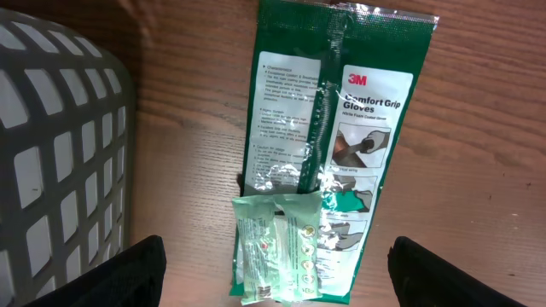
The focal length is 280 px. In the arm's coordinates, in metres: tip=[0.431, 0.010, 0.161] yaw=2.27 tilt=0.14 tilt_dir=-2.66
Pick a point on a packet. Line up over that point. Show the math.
Packet: at (339, 52)
Going straight down, the gripper lands at: (267, 135)
Gap right in the image ~ 0.059 m
Gap up in the image ~ 0.070 m
Image right, in the arm's axes = (cos(yaw), sin(yaw)) = (cos(2.27), sin(2.27)) = (-0.644, 0.765)
Image up, in the arm's axes = (-sin(yaw), cos(yaw)) = (-0.765, -0.644)
Move = gap right * image right + gap up * image up = 0.059 * (-0.644, 0.765) + 0.070 * (-0.765, -0.644) = (-0.092, 0.000) m
New position = tip + move = (0.431, 0.010) + (-0.092, 0.000) = (0.339, 0.010) m
Length of the move = sqrt((-0.092)**2 + 0.000**2) = 0.092 m
Lined up before the move (within 0.02 m)? 0.092 >= 0.02, so no
